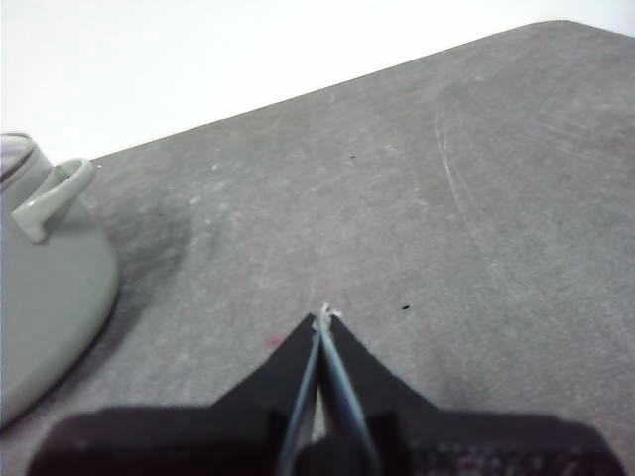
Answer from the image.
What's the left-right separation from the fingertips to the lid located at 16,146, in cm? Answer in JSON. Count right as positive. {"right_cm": -21.9}
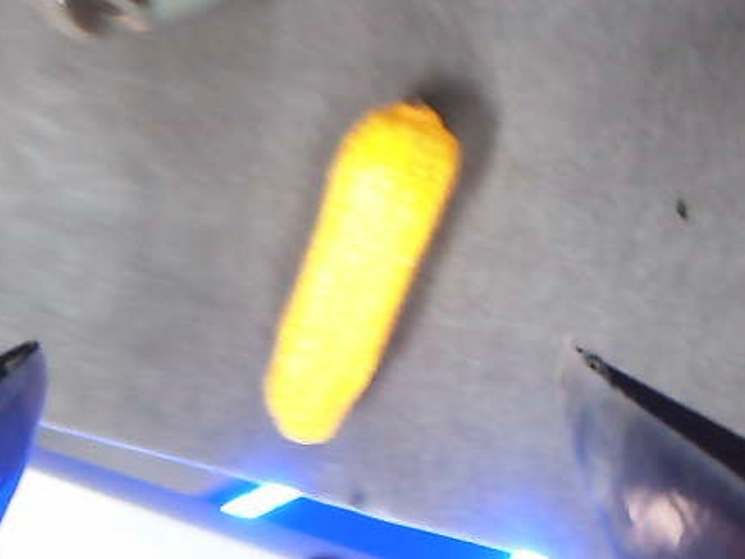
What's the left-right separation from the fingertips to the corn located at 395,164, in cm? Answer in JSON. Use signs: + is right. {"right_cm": 2.7}
